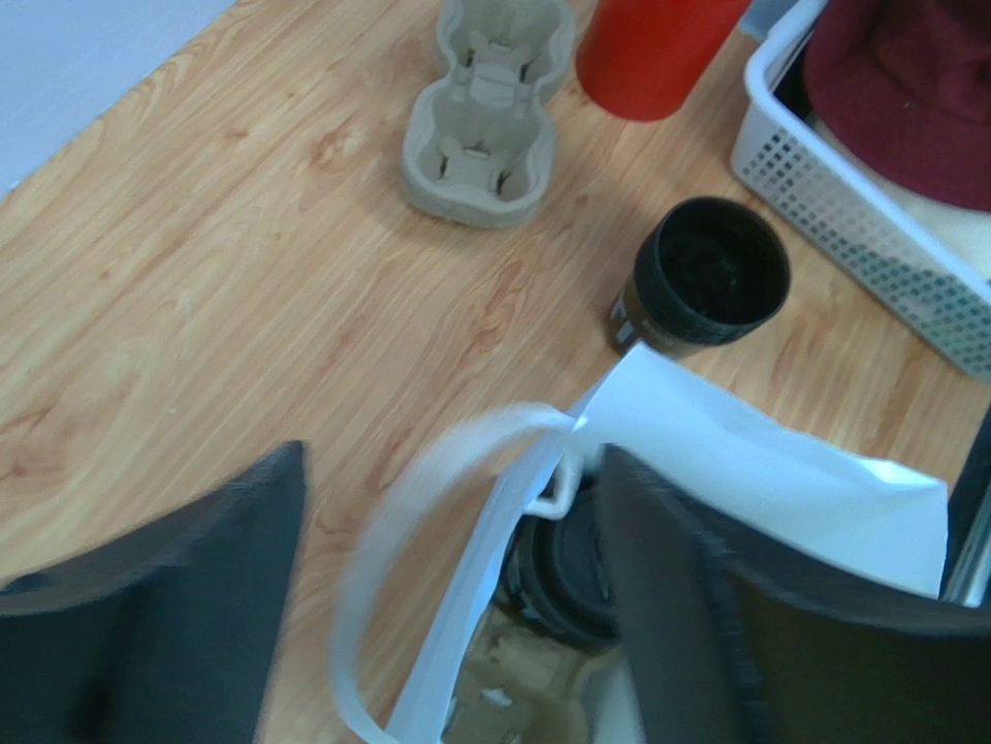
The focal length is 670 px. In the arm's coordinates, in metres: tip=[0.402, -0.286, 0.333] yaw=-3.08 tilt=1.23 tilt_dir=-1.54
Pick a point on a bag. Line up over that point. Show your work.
Bag: at (846, 504)
Where the gripper would land: (405, 569)
Gap right in the image ≈ 0.159 m
Gap up in the image ≈ 0.009 m
Image right, in the arm's axes = (cos(yaw), sin(yaw)) = (cos(-3.08), sin(-3.08)) = (-0.998, -0.062)
Image up, in the arm's axes = (-sin(yaw), cos(yaw)) = (0.062, -0.998)
Move = gap right · image right + gap up · image up = 0.159 · (-0.998, -0.062) + 0.009 · (0.062, -0.998) = (-0.158, -0.019) m
Target = tip + move = (0.402, -0.286) + (-0.158, -0.019) = (0.244, -0.305) m
Length of the move = √((-0.158)² + (-0.019)²) = 0.159 m
Lined up before moving (within 0.02 m)? 0.159 ≥ 0.02, so no
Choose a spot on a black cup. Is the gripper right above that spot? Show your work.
Black cup: at (705, 290)
Where the gripper would land: (405, 569)
Gap right in the image ≈ 0.201 m
Gap up in the image ≈ 0.186 m
Image right, in the arm's axes = (cos(yaw), sin(yaw)) = (cos(-3.08), sin(-3.08)) = (-0.998, -0.062)
Image up, in the arm's axes = (-sin(yaw), cos(yaw)) = (0.062, -0.998)
Move = gap right · image right + gap up · image up = 0.201 · (-0.998, -0.062) + 0.186 · (0.062, -0.998) = (-0.189, -0.198) m
Target = tip + move = (0.402, -0.286) + (-0.189, -0.198) = (0.213, -0.484) m
Length of the move = √((-0.189)² + (-0.198)²) = 0.274 m
Lined up (within 0.02 m)? 0.274 ≥ 0.02, so no
